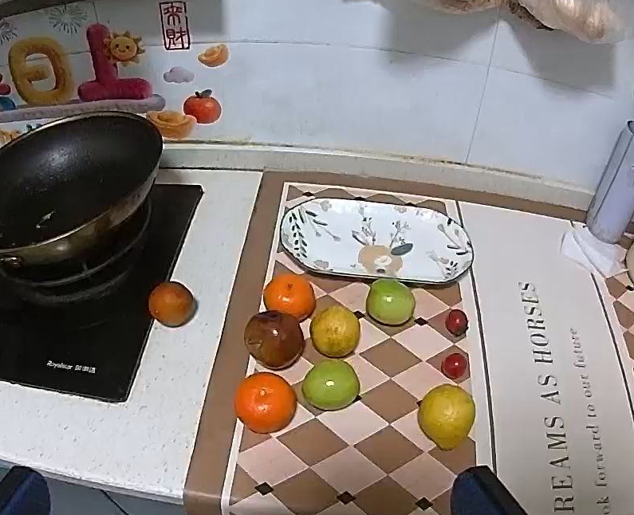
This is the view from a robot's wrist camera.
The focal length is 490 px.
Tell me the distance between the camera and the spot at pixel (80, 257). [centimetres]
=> 55.9 cm
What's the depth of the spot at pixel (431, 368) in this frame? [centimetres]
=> 57.0 cm
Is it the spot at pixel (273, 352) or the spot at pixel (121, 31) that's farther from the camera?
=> The spot at pixel (121, 31)
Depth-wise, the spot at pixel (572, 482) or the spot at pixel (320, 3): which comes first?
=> The spot at pixel (572, 482)
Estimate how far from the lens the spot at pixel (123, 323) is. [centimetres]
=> 58.4 cm
